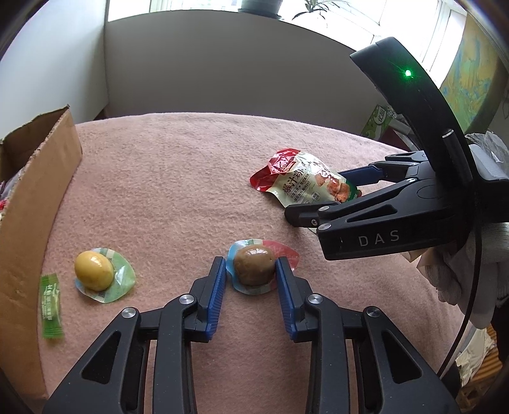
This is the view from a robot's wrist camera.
In comparison with the brown packed egg, is the pink fleece cloth at x=159, y=190 positioned left or right in the photo?
Left
Does the brown packed egg come in wider than 6 cm? Return a boolean.
False
Which direction on screen, down or up, brings the pink fleece cloth at x=159, y=190 to the brown packed egg?
Down
